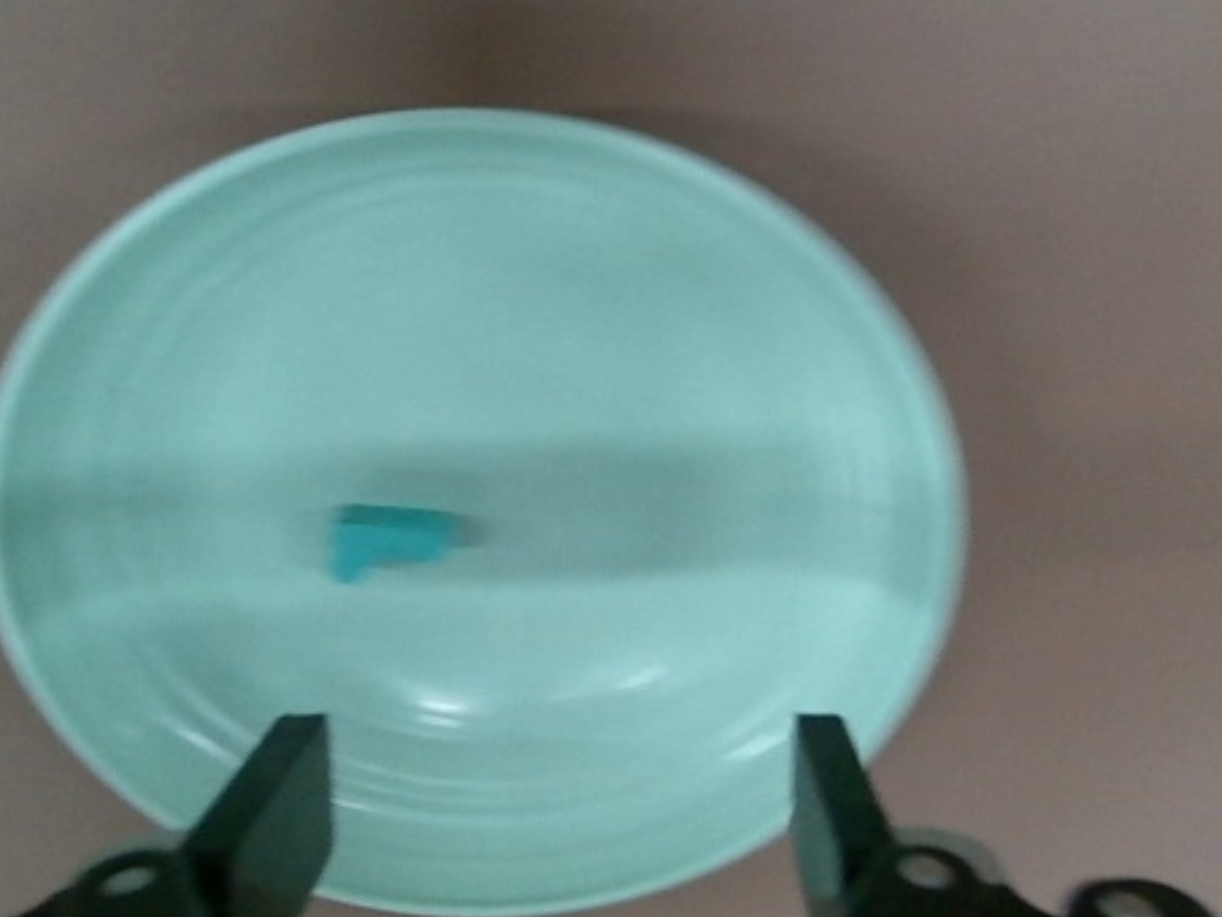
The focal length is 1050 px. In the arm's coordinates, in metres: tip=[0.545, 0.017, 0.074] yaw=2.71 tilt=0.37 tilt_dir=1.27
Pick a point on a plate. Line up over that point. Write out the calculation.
Plate: at (485, 436)
Where the gripper would land: (561, 481)
Gap right in the picture ≈ -0.016 m
Gap up in the picture ≈ 0.011 m
Picture right, in the arm's axes = (cos(yaw), sin(yaw)) = (cos(2.71), sin(2.71)) = (-0.908, 0.418)
Picture up, in the arm's axes = (-sin(yaw), cos(yaw)) = (-0.418, -0.908)
Move = gap right · picture right + gap up · picture up = -0.016 · (-0.908, 0.418) + 0.011 · (-0.418, -0.908) = (0.010, -0.017) m
Goal = tip + move = (0.545, 0.017) + (0.010, -0.017) = (0.555, 0.000) m
Distance to move = √(0.010² + (-0.017)²) = 0.01972 m
Lined up already (within 0.02 m)? 0.01972 < 0.02, so yes
